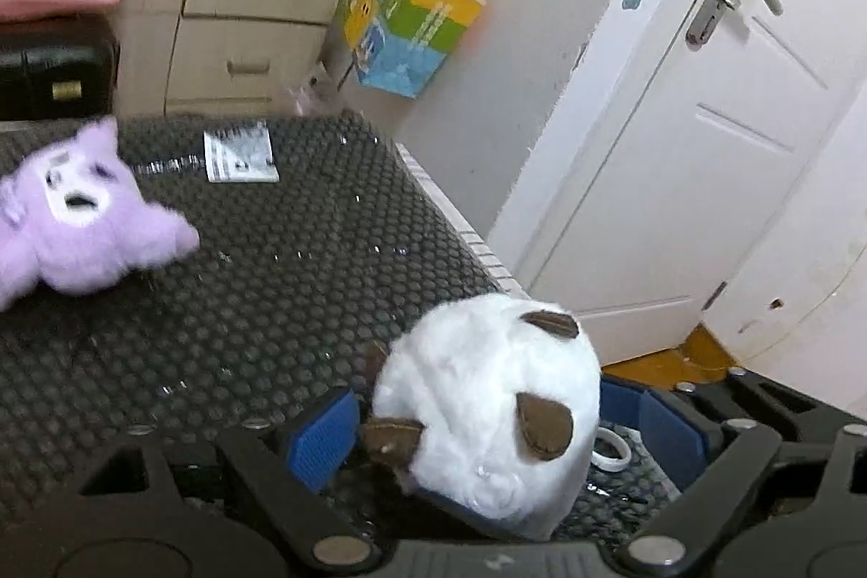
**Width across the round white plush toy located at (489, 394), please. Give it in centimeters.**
7 cm

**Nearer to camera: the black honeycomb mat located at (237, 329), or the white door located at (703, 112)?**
The black honeycomb mat

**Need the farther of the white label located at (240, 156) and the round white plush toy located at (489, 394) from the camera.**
The white label

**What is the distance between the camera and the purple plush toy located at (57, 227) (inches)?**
6 in

